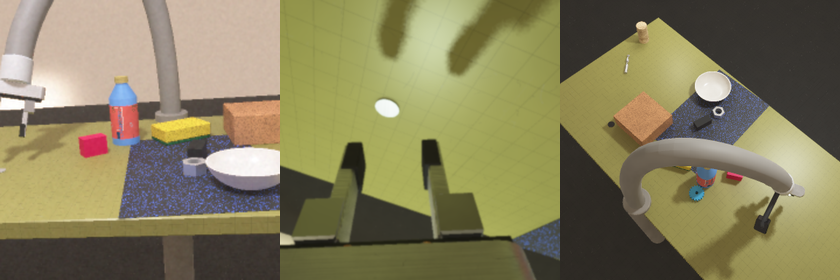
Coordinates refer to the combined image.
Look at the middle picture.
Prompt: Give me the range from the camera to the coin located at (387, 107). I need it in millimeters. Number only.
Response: 237

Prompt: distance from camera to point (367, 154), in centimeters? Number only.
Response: 31.4

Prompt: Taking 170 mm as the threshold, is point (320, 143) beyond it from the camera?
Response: yep

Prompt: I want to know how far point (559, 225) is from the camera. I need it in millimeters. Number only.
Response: 358

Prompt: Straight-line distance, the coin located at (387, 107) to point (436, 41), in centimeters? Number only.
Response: 8.2

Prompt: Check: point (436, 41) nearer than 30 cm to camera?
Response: yep

